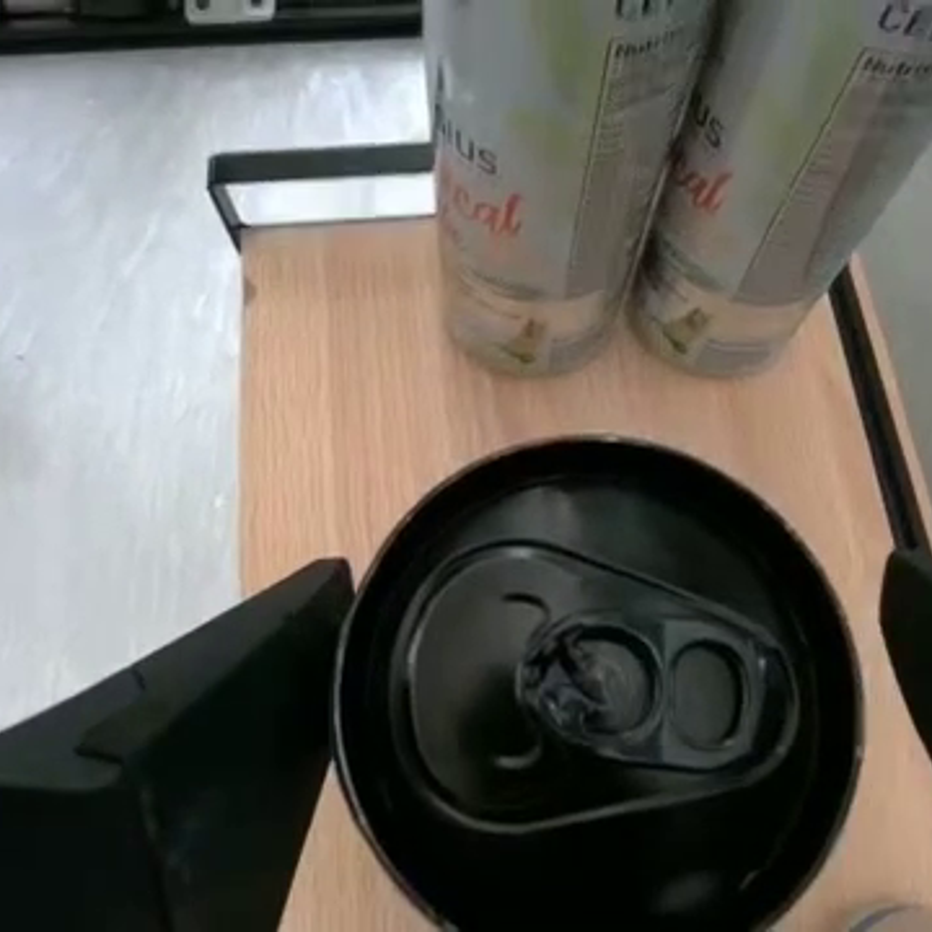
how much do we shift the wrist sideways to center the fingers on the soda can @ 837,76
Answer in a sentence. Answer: To line the gripper up with the soda can @ 837,76, it needs to move 4.5 centimetres right.
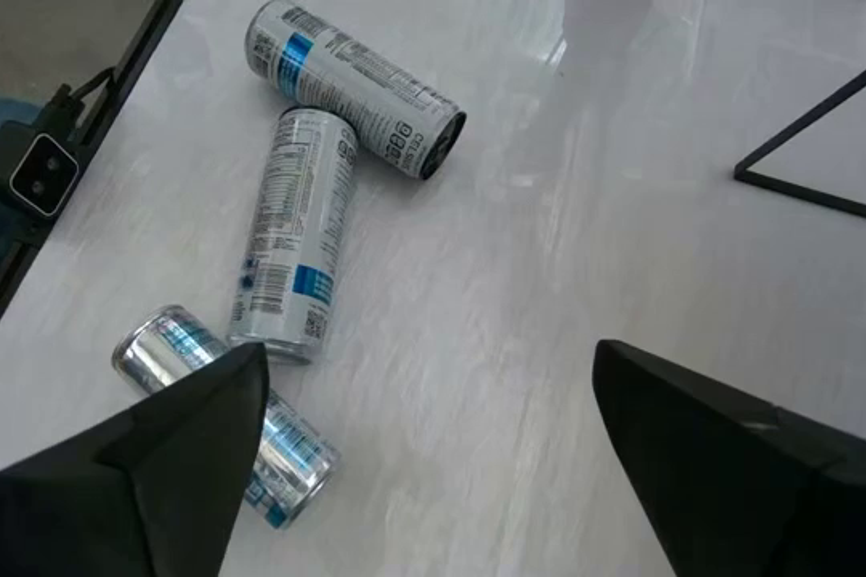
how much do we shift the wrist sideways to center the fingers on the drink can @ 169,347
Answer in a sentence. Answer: To line the gripper up with the drink can @ 169,347, it needs to move 13.0 centimetres left.
